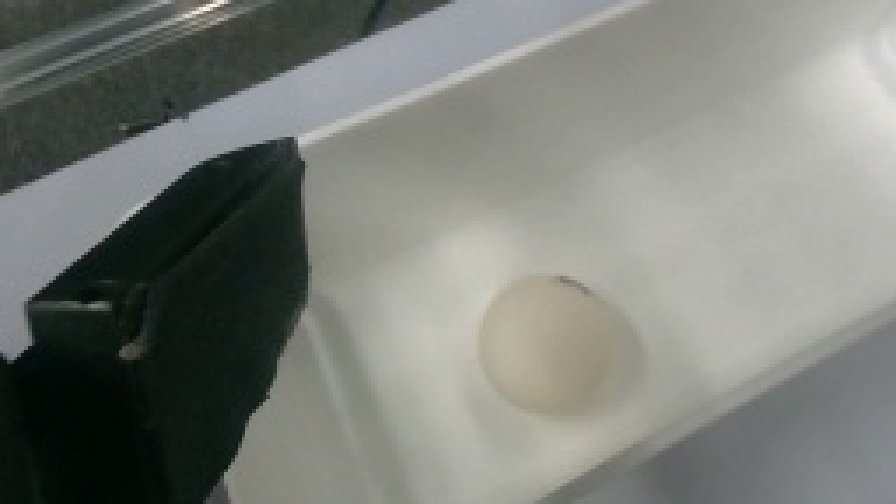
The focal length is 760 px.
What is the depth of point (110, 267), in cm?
6.4
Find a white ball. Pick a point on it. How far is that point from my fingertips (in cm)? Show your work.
Where the fingertips would meet: pixel (604, 197), depth ~ 11.2 cm
White ball: pixel (554, 341), depth ~ 24.8 cm
Forward = object depth - fingertip depth = 24.8 - 11.2 = 13.6 cm
Right of the fingertips ~ -0.5 cm
Down from the fingertips ~ 5.7 cm
Total distance = sqrt(forward**2 + right**2 + down**2) = sqrt(13.6**2 + (-0.5)**2 + 5.7**2) = 14.8 cm
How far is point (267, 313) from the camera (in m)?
0.080
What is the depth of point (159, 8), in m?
1.126
